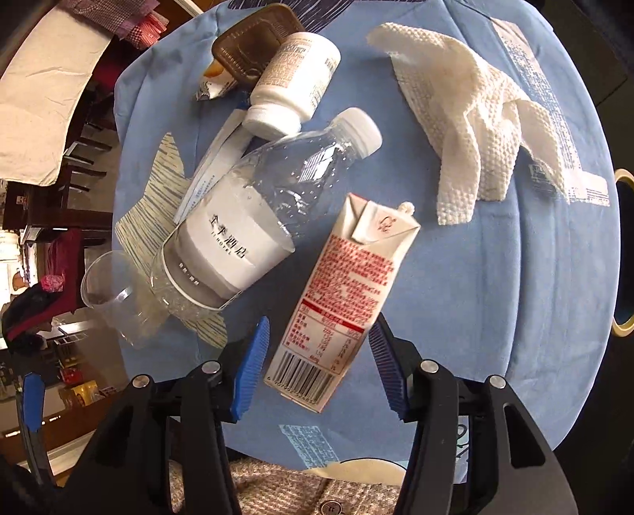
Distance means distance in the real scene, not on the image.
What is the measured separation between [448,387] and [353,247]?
0.227ft

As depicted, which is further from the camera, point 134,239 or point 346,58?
point 134,239

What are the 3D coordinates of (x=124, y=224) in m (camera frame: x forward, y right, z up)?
(0.232, -0.234, 0.045)

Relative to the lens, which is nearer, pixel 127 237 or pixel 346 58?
pixel 346 58

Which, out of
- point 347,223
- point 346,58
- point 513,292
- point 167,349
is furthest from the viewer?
point 167,349

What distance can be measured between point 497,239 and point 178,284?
206 millimetres

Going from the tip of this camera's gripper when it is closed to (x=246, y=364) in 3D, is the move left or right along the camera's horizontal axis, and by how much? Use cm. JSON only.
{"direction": "left", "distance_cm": 2.6}

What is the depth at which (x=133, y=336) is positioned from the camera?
0.235 metres

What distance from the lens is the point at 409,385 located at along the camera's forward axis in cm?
7.0

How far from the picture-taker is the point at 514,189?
0.405 feet

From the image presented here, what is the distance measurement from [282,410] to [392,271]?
0.157 m

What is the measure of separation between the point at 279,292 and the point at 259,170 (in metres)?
0.088

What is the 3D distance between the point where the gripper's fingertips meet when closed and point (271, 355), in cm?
7.1

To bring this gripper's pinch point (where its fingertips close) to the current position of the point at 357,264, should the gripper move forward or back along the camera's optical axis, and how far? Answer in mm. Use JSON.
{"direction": "back", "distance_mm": 23}

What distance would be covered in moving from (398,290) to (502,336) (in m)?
0.089

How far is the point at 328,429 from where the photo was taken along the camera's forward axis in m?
0.169

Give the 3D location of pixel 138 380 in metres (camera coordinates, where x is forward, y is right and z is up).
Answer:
(0.062, -0.062, -0.042)

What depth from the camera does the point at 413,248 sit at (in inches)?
5.82

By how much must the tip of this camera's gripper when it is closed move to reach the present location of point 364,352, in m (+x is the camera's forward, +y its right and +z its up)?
(0.030, 0.034, -0.027)

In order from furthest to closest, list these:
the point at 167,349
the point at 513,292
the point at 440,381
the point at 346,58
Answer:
the point at 167,349 > the point at 346,58 > the point at 513,292 > the point at 440,381

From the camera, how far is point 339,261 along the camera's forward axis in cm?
10.8

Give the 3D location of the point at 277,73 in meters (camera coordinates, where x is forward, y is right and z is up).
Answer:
(0.118, -0.023, 0.116)

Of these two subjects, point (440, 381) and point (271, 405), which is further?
point (271, 405)

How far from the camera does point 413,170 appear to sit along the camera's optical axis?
0.475 feet

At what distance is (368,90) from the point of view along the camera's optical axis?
14.9 centimetres

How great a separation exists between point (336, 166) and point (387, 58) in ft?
0.405

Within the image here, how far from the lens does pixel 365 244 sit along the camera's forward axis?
10.5 cm
